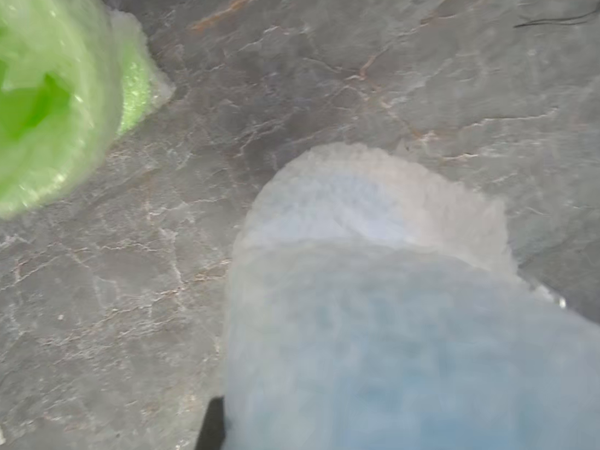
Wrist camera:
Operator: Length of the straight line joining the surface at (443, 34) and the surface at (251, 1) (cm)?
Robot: Roughly 14.5 cm.
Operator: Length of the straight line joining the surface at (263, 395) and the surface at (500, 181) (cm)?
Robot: Roughly 28.9 cm.
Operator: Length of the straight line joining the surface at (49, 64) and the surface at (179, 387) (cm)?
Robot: Roughly 26.1 cm.
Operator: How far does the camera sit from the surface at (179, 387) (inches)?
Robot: 11.9 in.
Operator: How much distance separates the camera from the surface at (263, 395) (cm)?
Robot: Around 7.9 cm.
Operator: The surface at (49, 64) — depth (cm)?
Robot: About 12.0 cm from the camera.
